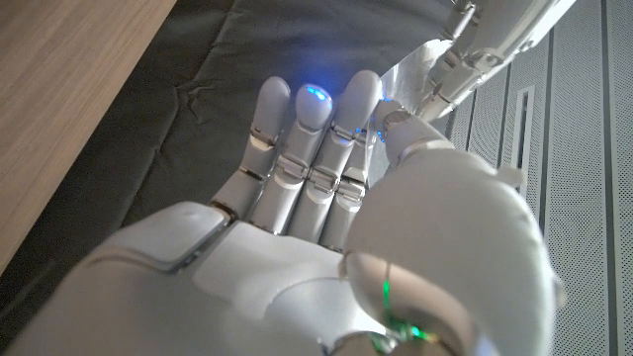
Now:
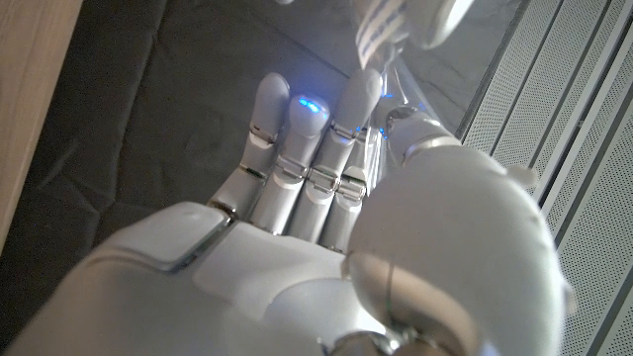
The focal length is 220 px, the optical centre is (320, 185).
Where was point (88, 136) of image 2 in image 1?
[68, 253]
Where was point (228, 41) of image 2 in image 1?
[228, 149]
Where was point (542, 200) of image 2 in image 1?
hidden
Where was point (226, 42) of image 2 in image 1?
[226, 150]
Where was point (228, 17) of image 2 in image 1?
[228, 130]
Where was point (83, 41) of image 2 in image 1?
[86, 159]
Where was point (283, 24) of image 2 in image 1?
hidden
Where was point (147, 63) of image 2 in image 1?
[148, 174]
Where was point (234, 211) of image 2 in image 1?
on the gripper
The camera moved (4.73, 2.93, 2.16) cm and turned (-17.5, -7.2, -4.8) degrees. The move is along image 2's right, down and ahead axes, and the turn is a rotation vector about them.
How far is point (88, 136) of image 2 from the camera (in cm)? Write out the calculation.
Match in image 1: (68, 253)
Lens distortion: small
Corrected for the turn = (68, 253) rotated by (17.5, 7.2, 4.8) degrees = (128, 163)
Parallax in x = 128 - 88 = 40 px
Pixels from centre = 128 - 320 = -192 px
Depth = (focal length * move right - pixels from centre * move ahead) / parallax = (220 * 4.73 - (-192) * 2.16) / 40 = (1040.6 - (-414.72)) / 40 = 1455.32 / 40 = 36.4 cm
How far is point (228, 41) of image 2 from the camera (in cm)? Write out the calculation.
Match in image 1: (228, 149)
Lens distortion: small, but non-square pixels can throw off triangulation
Depth by eye: about 40.8 cm
